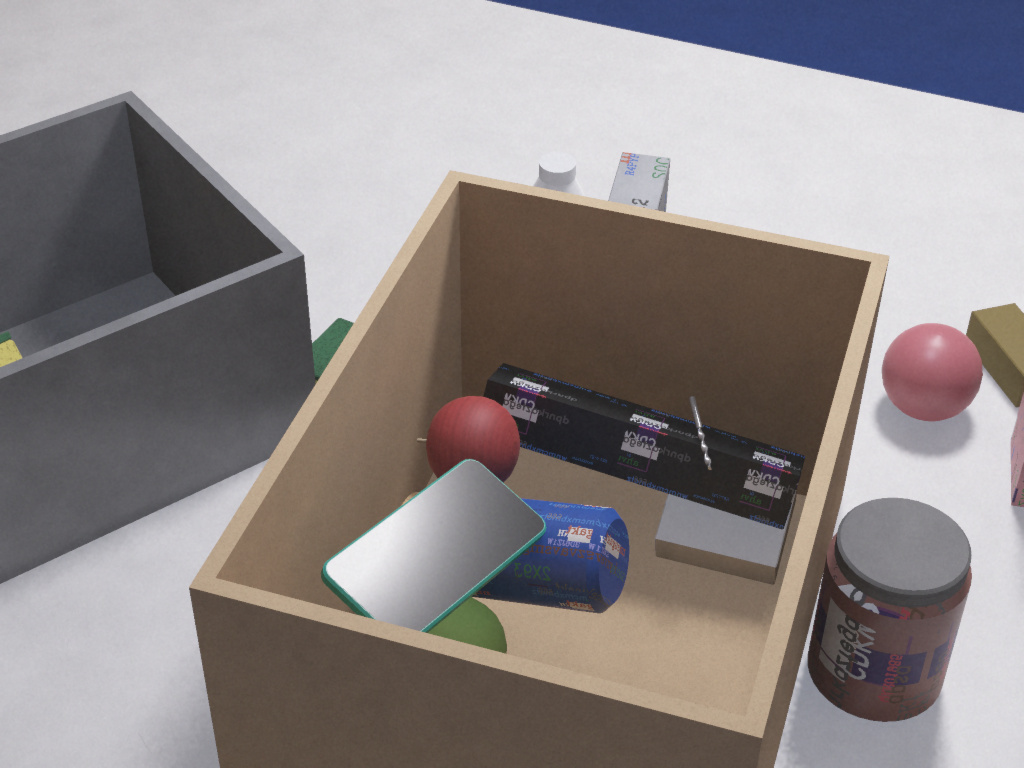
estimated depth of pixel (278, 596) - 873 mm
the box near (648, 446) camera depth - 1138 mm
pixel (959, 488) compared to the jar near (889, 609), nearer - the jar near (889, 609)
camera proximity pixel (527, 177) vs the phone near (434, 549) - the phone near (434, 549)
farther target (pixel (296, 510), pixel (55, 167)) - pixel (55, 167)
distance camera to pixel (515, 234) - 1167 mm
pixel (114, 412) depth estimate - 1146 mm
